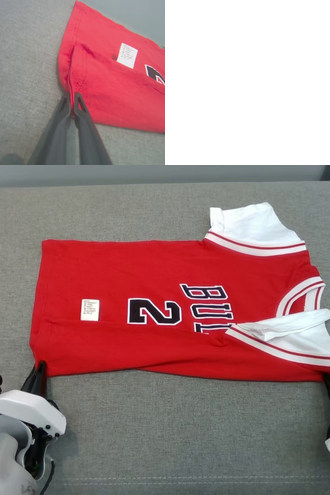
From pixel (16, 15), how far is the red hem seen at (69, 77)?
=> 4.8 in
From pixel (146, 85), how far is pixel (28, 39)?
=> 6.4 in
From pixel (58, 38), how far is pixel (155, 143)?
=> 6.8 in
